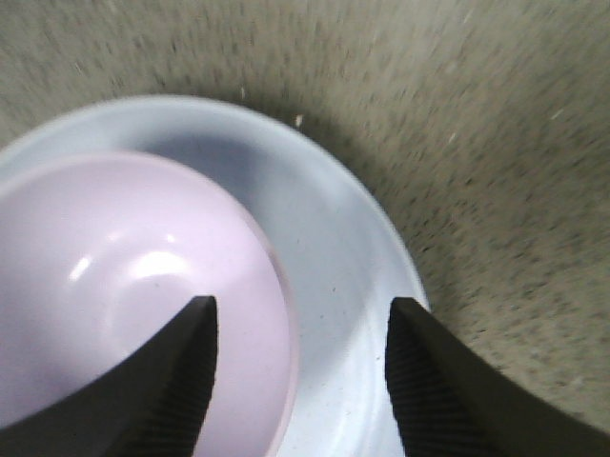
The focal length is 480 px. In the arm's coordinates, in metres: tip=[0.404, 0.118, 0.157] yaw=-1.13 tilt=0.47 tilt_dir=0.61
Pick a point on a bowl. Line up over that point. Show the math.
Bowl: pixel (112, 238)
Spot straight below the gripper: (320, 304)
Error right in the picture ≈ -0.089 m
Error up in the picture ≈ 0.027 m
Picture right, in the arm's axes = (cos(yaw), sin(yaw)) = (cos(-1.13), sin(-1.13)) = (0.427, -0.904)
Picture up, in the arm's axes = (-sin(yaw), cos(yaw)) = (0.904, 0.427)
Move = error right × picture right + error up × picture up = -0.089 × (0.427, -0.904) + 0.027 × (0.904, 0.427) = (-0.014, 0.092) m
Target = tip + move = (0.404, 0.118) + (-0.014, 0.092) = (0.390, 0.210) m
Distance to move = √((-0.014)² + 0.092²) = 0.093 m
Lined up to begin with (within 0.02 m)? 0.093 ≥ 0.02, so no
